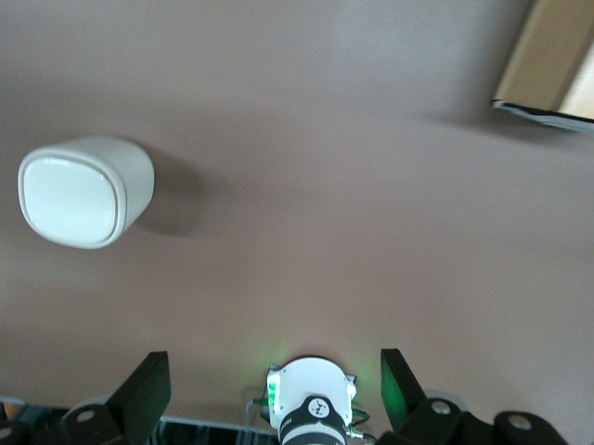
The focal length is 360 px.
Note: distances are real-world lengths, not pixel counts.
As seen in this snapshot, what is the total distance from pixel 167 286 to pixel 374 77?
0.512m

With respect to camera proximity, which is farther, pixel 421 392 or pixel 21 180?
pixel 21 180

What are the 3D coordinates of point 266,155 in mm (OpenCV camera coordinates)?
(-55, -108, 569)

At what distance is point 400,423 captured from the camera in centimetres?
10.8

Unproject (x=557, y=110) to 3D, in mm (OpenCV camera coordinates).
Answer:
(291, -128, 402)

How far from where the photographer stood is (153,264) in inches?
25.63

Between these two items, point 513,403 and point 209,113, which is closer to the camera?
point 209,113

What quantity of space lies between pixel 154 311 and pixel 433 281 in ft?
1.762

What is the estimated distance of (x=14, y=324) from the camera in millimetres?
708

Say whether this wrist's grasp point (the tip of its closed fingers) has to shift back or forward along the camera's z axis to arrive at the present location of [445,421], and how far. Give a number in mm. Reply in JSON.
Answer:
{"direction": "back", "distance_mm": 66}

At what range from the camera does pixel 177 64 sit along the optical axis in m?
0.516

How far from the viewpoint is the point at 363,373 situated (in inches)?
29.77

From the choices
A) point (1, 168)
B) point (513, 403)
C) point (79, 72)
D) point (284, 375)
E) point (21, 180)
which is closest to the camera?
point (21, 180)

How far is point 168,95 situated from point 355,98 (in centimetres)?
28.0

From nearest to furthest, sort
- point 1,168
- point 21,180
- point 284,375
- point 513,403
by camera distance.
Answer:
point 21,180 → point 1,168 → point 284,375 → point 513,403

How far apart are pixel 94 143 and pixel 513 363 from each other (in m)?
0.876

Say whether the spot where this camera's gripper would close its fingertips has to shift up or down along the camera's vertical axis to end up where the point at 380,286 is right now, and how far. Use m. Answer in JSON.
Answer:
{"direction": "down", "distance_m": 0.066}

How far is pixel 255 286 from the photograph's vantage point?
0.669m

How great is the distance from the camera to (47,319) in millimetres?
702

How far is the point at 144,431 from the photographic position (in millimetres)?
116

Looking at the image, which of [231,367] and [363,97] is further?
[231,367]

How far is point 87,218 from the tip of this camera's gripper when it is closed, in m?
0.419

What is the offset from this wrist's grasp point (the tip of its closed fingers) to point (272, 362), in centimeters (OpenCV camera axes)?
(-5.0, 23.7, 58.9)

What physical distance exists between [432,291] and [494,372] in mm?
264

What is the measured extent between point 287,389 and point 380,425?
28.7 cm

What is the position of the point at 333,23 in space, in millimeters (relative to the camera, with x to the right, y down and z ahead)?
(45, -278, 494)

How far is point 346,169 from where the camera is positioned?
578 millimetres
